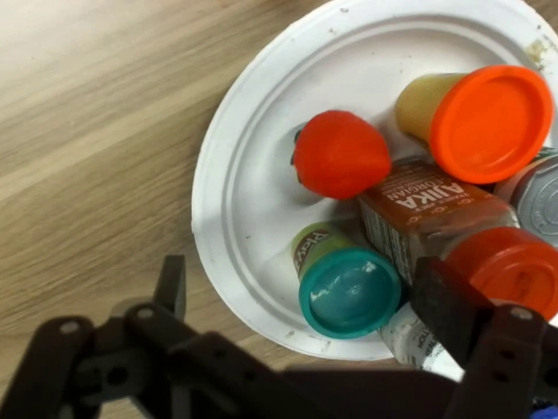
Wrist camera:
gripper opening for the red strawberry (centimetres)	4.0
dist the teal-lidded tub at (349,294) to the orange-lidded tub at (485,122) (centimetres)	9.8
